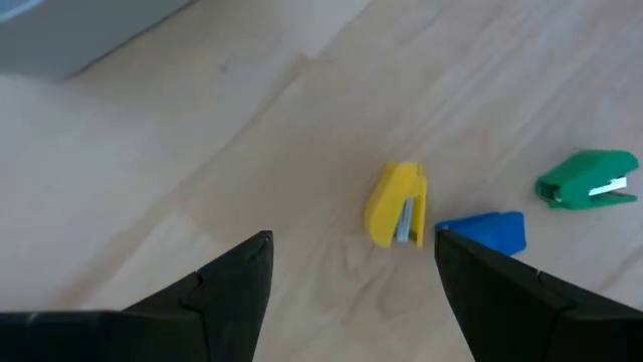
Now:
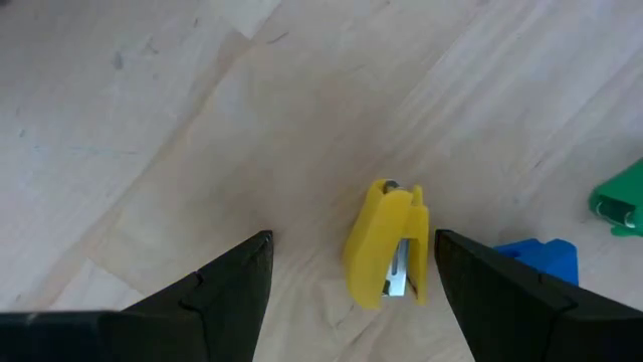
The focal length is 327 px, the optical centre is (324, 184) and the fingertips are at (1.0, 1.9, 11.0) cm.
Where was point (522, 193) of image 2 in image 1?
[489, 177]
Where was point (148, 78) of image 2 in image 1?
[237, 84]
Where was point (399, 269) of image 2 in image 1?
[405, 219]
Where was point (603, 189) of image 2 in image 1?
[543, 179]
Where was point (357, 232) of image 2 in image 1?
[377, 193]
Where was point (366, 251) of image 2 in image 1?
[383, 204]
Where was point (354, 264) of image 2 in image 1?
[373, 214]
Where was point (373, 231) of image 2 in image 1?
[389, 190]
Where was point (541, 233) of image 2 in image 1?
[501, 206]
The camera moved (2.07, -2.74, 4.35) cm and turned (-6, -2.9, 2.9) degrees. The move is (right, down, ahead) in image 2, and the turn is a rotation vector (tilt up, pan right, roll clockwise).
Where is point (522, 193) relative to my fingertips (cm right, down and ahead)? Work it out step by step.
In image 1: (489, 177)
Lens distortion: small
Without the rotation = (489, 177) rotated by (6, 2.9, -2.9) degrees = (511, 133)
Disparity in y = 133 - 193 = -60 px
Pixels from centre = 133 - 184 = -51 px
Depth = (focal length * move down - pixels from centre * move ahead) / disparity = (327 * (-2.74) - (-51) * 4.35) / (-60) = (-895.98 - (-221.85)) / (-60) = -674.13 / (-60) = 11.2 cm
Right of the camera = (x - centre x) * depth / focal length = (522 - 324) * 11.2 / 327 = 6.8 cm
Down from the camera = (y - centre y) * depth / focal length = (193 - 184) * 11.2 / 327 = 0.3 cm
Offset = (right, down, depth) - fingertips = (6.8, 0.3, 11.2) - (1.0, 1.9, 11.0) = (5.8, -1.6, 0.2) cm
If I closed now, would that point be between the fingertips? no
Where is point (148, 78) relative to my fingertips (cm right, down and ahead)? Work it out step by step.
In image 1: (237, 84)
Lens distortion: small
Without the rotation = (237, 84) rotated by (6, 2.9, -2.9) degrees = (246, 51)
Disparity in x = 246 - 148 = 98 px
Pixels from centre = 246 - 324 = -78 px
Depth = (focal length * move right - pixels from centre * move ahead) / disparity = (327 * 2.07 - (-78) * 4.35) / 98 = (676.89 - (-339.3)) / 98 = 1016.19 / 98 = 10.4 cm
Right of the camera = (x - centre x) * depth / focal length = (148 - 324) * 10.4 / 327 = -5.6 cm
Down from the camera = (y - centre y) * depth / focal length = (78 - 184) * 10.4 / 327 = -3.4 cm
Offset = (right, down, depth) - fingertips = (-5.6, -3.4, 10.4) - (1.0, 1.9, 11.0) = (-6.6, -5.3, -0.6) cm
If I closed now, would that point be between the fingertips? no
